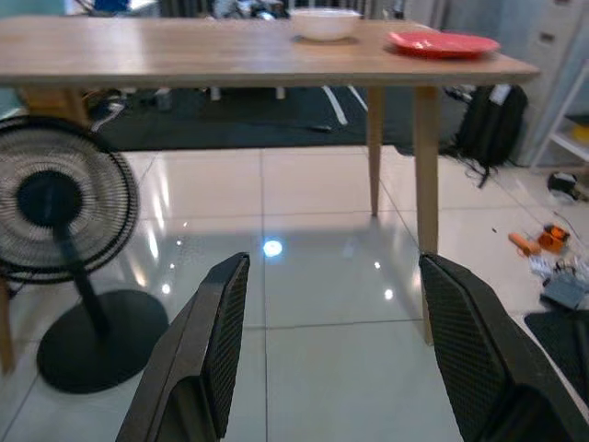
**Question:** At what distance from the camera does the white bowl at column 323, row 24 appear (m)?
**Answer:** Maybe 0.739 m.

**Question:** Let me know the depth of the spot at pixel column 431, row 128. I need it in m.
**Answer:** Maybe 0.753 m.

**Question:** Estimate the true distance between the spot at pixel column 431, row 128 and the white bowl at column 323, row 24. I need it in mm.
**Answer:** About 300 mm.

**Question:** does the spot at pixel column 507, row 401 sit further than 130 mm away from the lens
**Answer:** no

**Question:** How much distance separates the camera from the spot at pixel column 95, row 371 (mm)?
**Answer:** Roughly 837 mm from the viewpoint.

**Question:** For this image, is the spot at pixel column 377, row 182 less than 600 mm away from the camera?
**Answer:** no

